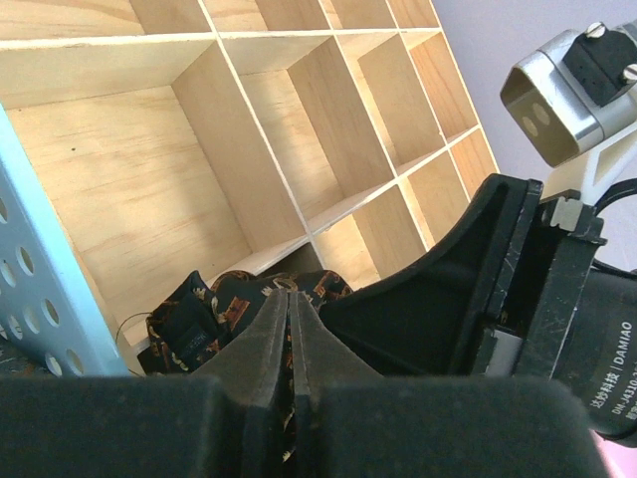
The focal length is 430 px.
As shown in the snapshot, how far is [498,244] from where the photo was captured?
0.155m

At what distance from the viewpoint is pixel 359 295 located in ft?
0.593

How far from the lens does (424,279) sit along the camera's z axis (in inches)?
6.63

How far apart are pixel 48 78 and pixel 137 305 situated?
98 mm

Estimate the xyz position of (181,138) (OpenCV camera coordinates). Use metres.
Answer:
(-0.073, -0.053, 0.225)

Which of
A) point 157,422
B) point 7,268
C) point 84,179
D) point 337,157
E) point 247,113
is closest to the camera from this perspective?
point 157,422

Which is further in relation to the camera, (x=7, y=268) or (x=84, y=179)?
(x=84, y=179)

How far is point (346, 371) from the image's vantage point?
0.081 m

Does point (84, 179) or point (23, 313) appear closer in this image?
point (23, 313)

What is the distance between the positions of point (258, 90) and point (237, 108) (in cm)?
7.2

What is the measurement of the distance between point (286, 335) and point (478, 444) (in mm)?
74

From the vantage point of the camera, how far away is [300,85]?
304 millimetres

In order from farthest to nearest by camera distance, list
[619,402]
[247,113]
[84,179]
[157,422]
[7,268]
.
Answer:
[247,113] > [84,179] > [619,402] > [7,268] > [157,422]

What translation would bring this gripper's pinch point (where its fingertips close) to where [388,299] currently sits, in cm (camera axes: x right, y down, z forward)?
(3.8, 0.4, 2.7)

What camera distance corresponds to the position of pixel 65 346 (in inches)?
4.26

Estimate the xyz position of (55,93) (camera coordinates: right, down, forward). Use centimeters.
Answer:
(-11.0, -6.1, 17.2)

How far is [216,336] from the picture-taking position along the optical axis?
149mm

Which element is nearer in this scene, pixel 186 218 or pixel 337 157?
pixel 186 218

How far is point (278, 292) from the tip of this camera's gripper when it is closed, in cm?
0.9

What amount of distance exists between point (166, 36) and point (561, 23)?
420 millimetres

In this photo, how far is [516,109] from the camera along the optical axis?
18.3 centimetres

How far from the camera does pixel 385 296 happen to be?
175 mm

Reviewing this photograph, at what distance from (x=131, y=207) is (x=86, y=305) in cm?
10.3

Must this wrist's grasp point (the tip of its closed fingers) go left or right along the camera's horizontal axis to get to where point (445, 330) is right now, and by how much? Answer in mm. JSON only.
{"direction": "right", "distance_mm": 59}

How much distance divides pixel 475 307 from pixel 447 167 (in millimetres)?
245

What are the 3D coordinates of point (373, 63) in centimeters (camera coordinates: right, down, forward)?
(4.6, -14.9, 36.7)

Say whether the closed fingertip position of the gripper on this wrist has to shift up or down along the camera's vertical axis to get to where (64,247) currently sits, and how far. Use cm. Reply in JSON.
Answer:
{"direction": "up", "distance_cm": 1.8}
